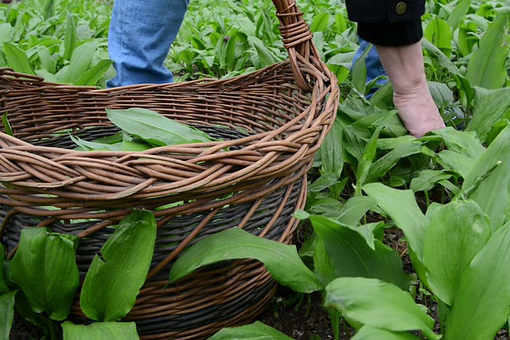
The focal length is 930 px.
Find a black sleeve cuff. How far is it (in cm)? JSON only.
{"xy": [391, 32], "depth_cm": 168.1}
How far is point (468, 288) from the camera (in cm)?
117.9
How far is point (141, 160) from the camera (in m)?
1.246
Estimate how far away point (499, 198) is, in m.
1.303
